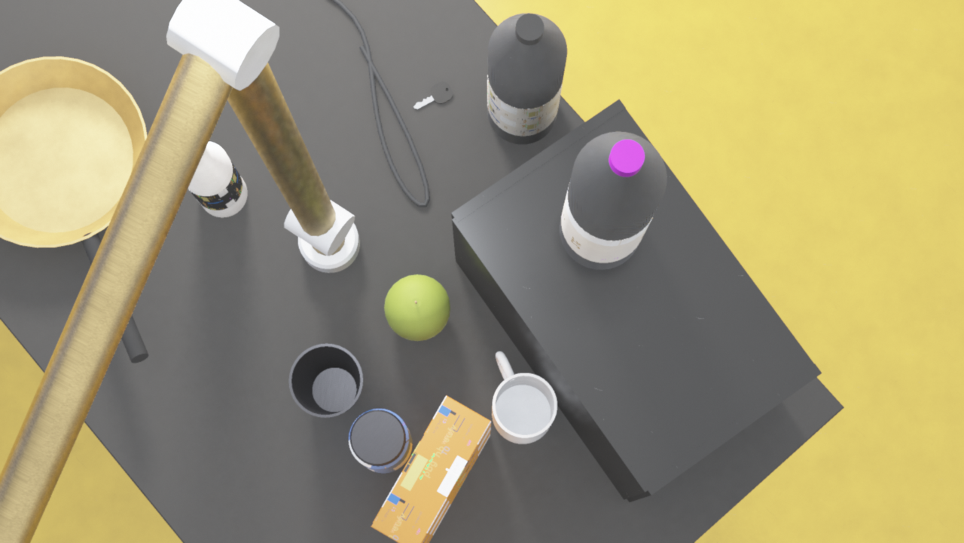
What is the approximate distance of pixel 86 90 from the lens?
191.4 centimetres

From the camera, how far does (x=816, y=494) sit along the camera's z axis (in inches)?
95.51

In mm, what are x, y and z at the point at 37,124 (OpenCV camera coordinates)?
(-556, -183, 1909)

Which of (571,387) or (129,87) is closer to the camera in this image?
(571,387)

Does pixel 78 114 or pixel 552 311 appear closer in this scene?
pixel 552 311

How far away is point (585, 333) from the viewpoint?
1.624m

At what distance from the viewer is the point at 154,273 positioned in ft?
6.167

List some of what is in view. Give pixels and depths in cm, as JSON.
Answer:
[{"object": "box", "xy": [433, 473], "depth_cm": 163.0}]

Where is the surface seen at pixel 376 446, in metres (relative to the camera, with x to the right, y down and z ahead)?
(-0.119, 0.197, 1.723)

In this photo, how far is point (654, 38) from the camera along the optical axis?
8.405 feet

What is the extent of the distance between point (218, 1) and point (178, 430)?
2.826 feet

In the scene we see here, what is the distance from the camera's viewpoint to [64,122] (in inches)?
75.19

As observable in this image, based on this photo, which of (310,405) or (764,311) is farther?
(310,405)

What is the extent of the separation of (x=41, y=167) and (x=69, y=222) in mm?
79

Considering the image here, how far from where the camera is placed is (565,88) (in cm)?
254.6

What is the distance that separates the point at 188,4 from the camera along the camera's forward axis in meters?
1.090

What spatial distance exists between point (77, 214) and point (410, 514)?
23.60 inches

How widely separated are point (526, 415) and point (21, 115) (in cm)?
73.2
